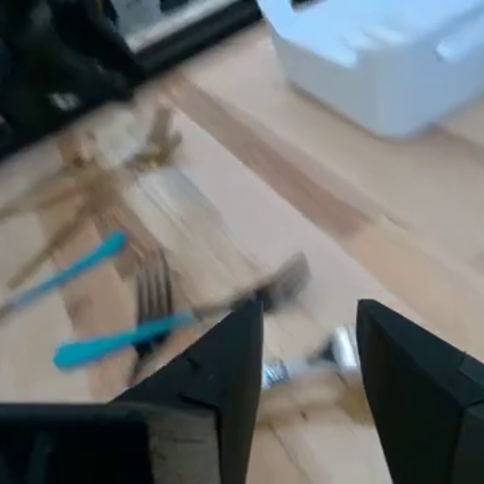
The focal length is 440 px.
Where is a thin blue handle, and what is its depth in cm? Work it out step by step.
Position in the image: (77, 354)
Edges: (54, 361), (192, 322)
Size in pixels = √((192 - 54)² + (361 - 322)²) = 143 px
True size ≈ 9.5 cm
Depth = focal length · true size / size in pixels = 440 · 9.5 / 143 = 29.2 cm
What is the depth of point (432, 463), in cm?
6.8
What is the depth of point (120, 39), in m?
0.34
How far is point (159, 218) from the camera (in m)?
0.35
